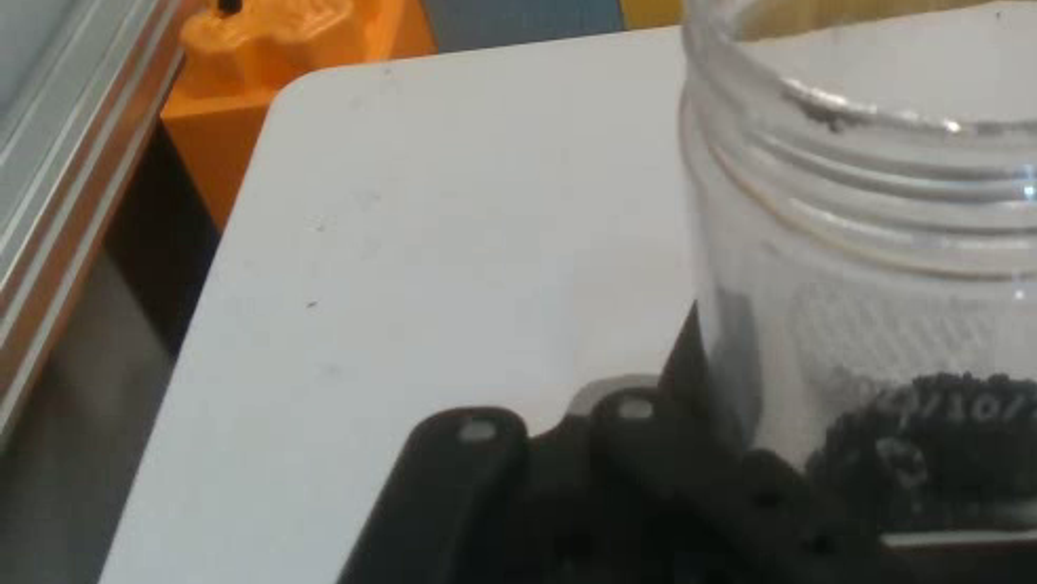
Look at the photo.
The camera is 40 centimetres above the tabletop.
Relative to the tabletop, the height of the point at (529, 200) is 0 centimetres.
